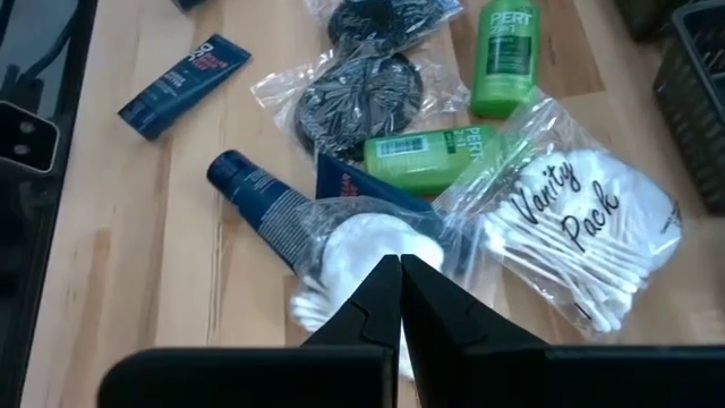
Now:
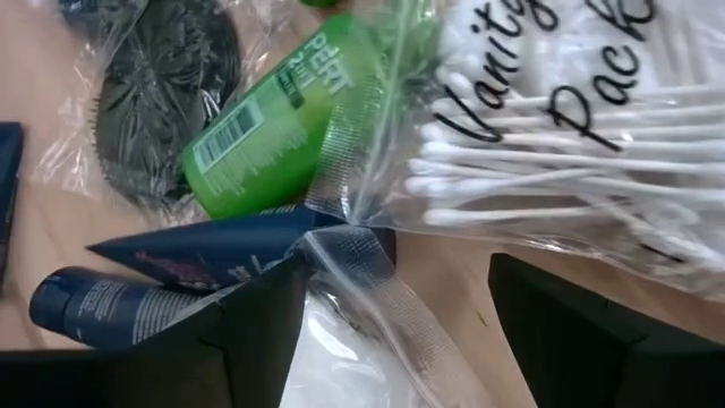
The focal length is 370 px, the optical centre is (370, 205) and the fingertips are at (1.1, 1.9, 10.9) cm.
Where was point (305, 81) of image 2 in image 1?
[460, 143]
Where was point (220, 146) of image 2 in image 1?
[395, 149]
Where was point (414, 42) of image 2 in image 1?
[515, 162]
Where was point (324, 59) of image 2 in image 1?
[474, 139]
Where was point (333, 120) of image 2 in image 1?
[465, 170]
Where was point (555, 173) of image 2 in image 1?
[552, 251]
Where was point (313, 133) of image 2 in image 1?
[451, 169]
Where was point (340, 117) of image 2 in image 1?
[469, 171]
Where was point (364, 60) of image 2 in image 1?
[494, 151]
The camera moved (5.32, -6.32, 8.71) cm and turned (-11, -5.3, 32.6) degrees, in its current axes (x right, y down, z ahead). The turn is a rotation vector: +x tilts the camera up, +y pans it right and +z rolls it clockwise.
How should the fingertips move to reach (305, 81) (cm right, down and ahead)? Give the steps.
In image 1: (460, 143)
Lens distortion: small
Without the rotation = (460, 143) rotated by (11, 5.3, -32.6) degrees = (429, 15)
Parallax in x = 429 - 305 = 124 px
Pixels from centre = 429 - 370 = 59 px
Depth = (focal length * move right - pixels from centre * move ahead) / parallax = (370 * 5.32 - 59 * 8.71) / 124 = (1968.4 - 513.89) / 124 = 1454.51 / 124 = 11.7 cm
Right of the camera = (x - centre x) * depth / focal length = (305 - 370) * 11.7 / 370 = -2.1 cm
Down from the camera = (y - centre y) * depth / focal length = (81 - 205) * 11.7 / 370 = -3.9 cm
From the fingertips = (right, down, depth) - fingertips = (-2.1, -3.9, 11.7) - (1.1, 1.9, 10.9) = (-3.2, -5.8, 0.8) cm
Between the fingers? no
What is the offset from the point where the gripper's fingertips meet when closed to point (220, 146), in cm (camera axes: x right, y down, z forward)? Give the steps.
In image 1: (395, 149)
Lens distortion: small
Without the rotation = (395, 149) rotated by (11, 5.3, -32.6) degrees = (373, 62)
Parallax in x = 373 - 220 = 153 px
Pixels from centre = 373 - 370 = 3 px
Depth = (focal length * move right - pixels from centre * move ahead) / parallax = (370 * 5.32 - 3 * 8.71) / 153 = (1968.4 - 26.13) / 153 = 1942.27 / 153 = 12.7 cm
Right of the camera = (x - centre x) * depth / focal length = (220 - 370) * 12.7 / 370 = -5.1 cm
Down from the camera = (y - centre y) * depth / focal length = (146 - 205) * 12.7 / 370 = -2.0 cm
From the fingertips = (right, down, depth) - fingertips = (-5.1, -2.0, 12.7) - (1.1, 1.9, 10.9) = (-6.2, -3.9, 1.8) cm
Between the fingers? no
